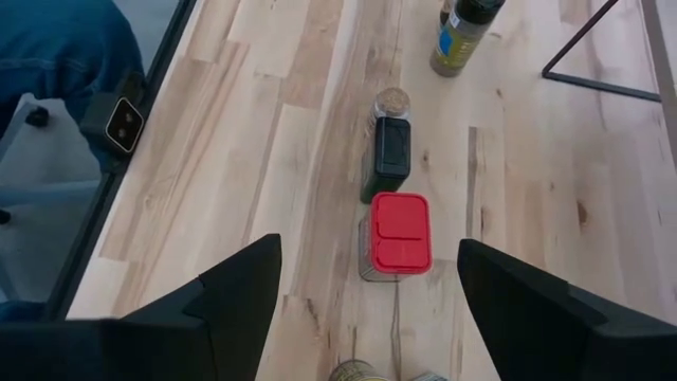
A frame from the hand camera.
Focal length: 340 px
<question>What would the coordinates of the green-labelled jar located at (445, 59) be in the camera's reference frame (x right, y forward, z up), in inches?</question>
<answer>(5.0, 16.1, 6.3)</answer>
